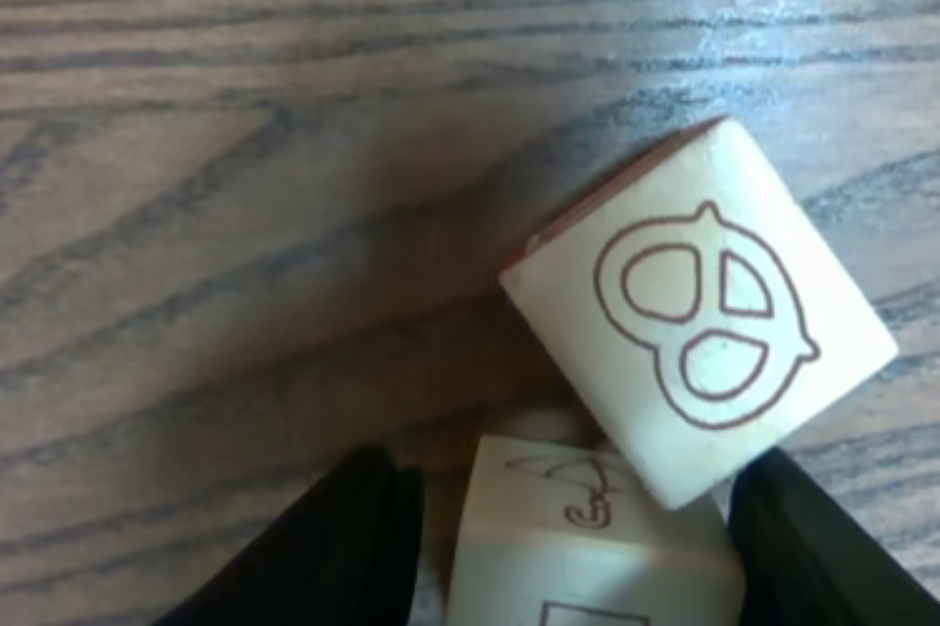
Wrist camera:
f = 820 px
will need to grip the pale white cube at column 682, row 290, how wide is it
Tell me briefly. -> Edge to edge, the pale white cube at column 682, row 290 spans 0.029 m.
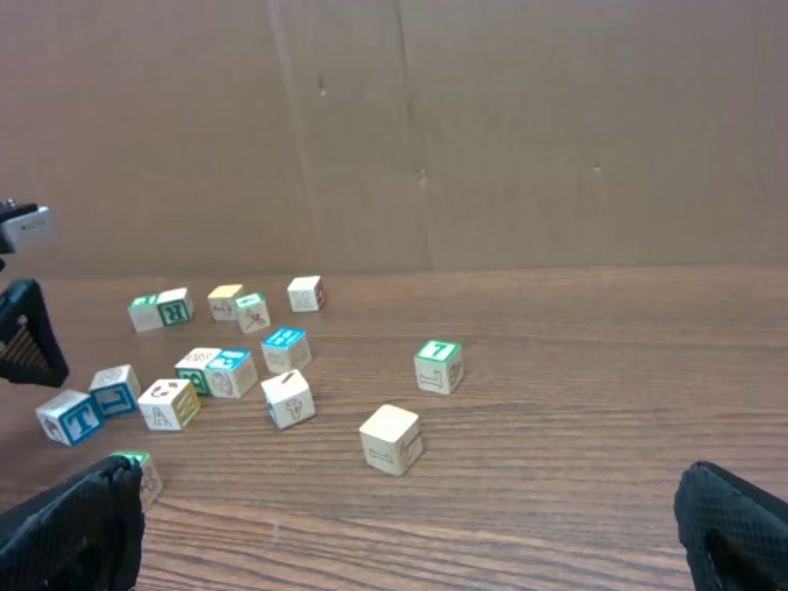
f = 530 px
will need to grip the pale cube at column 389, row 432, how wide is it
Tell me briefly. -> Edge to edge, the pale cube at column 389, row 432 spans 0.046 m.
